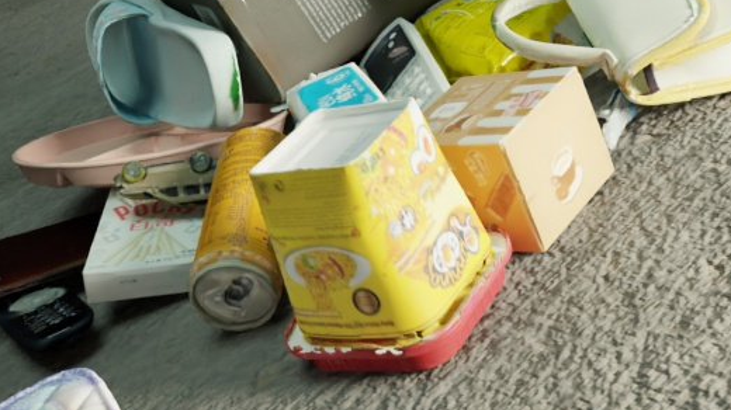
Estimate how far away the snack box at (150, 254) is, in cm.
94.0
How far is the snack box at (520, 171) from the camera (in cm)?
79.7
